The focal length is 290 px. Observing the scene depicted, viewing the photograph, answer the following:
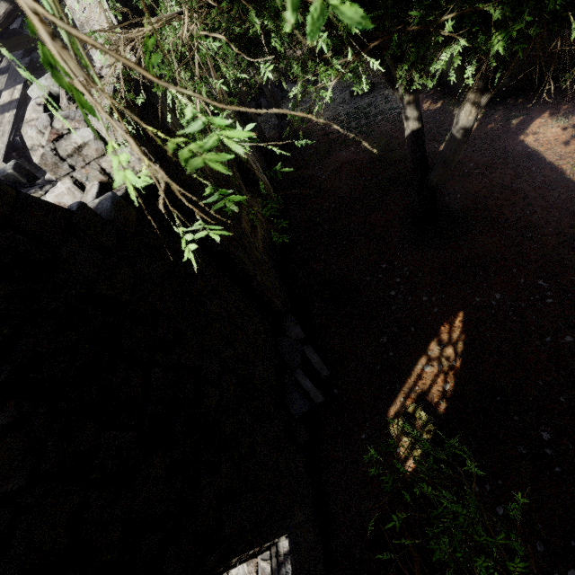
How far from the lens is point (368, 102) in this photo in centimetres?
1357

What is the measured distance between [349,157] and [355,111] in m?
3.39

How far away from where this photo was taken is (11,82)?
297 inches

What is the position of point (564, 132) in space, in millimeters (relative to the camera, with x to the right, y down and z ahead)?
(7871, -4401, 8164)

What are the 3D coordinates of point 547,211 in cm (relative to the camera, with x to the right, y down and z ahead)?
(642, -188, 710)

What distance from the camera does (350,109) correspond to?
45.8 feet

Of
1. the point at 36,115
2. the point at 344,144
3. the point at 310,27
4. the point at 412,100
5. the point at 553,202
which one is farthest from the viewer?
the point at 344,144

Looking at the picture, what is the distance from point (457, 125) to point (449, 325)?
418 cm

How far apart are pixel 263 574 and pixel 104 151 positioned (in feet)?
20.0

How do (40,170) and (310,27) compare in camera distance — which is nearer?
(310,27)

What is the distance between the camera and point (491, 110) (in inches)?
389

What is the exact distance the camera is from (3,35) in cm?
654

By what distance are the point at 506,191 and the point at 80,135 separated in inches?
380

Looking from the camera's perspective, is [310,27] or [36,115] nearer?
[310,27]

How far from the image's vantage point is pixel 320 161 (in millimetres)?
12570

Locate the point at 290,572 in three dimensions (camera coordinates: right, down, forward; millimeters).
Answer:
(45, 4054, 4086)

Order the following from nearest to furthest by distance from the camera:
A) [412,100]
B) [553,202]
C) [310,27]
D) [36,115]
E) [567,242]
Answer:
1. [310,27]
2. [36,115]
3. [412,100]
4. [567,242]
5. [553,202]

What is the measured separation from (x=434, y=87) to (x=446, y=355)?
11587 millimetres

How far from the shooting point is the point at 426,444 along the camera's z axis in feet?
4.96

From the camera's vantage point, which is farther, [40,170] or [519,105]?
[40,170]

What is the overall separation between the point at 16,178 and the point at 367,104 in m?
13.9

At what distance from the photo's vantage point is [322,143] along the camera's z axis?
1336 centimetres

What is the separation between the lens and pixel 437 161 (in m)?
6.52
